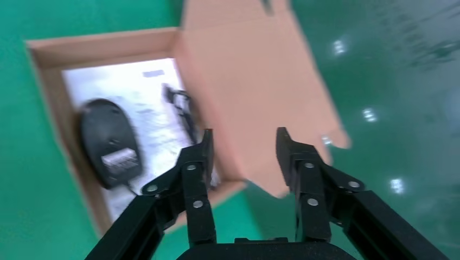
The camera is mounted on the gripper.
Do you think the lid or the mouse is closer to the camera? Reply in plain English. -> When the lid and the mouse are compared by distance to the camera, the closer is the mouse.
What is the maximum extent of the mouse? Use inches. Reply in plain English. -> The span of the mouse along its longest direction is 4.2 in.
